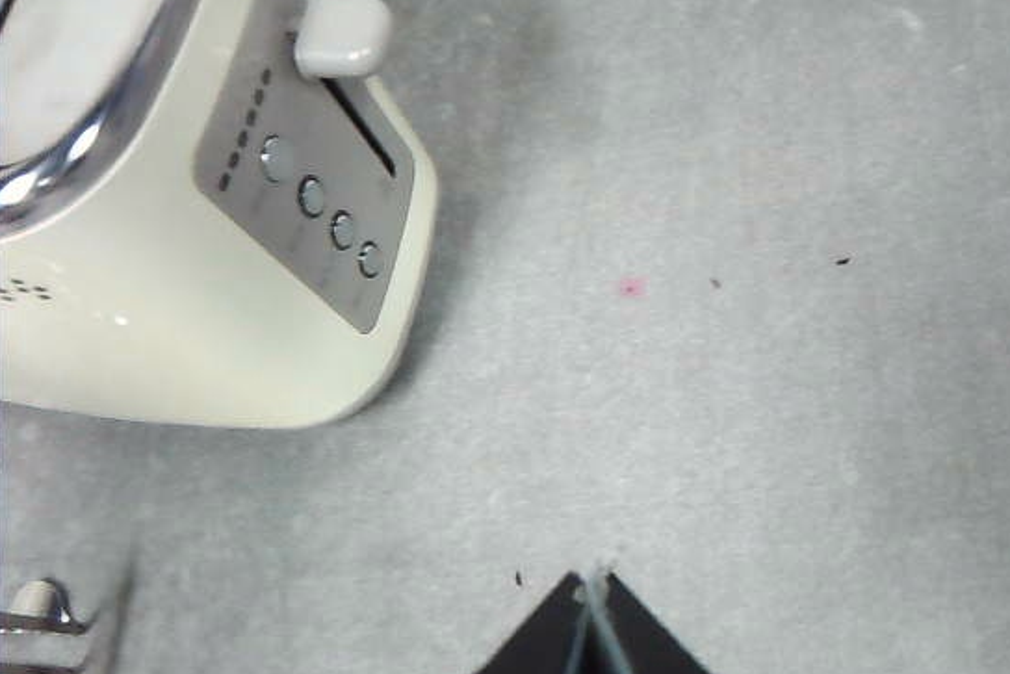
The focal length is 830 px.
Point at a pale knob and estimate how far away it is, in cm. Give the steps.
Position in the image: (342, 34)
Edges: (298, 35), (389, 38)
Size in the image = √((389 - 298)² + (38 - 35)²) = 91 px
True size ≈ 2.9 cm
Depth = focal length × true size / size in the image = 830 × 2.9 / 91 = 26.5 cm
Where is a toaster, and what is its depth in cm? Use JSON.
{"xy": [201, 262], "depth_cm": 24.7}
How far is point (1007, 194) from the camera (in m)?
0.340
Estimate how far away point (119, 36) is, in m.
0.216
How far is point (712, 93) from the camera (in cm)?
38.6
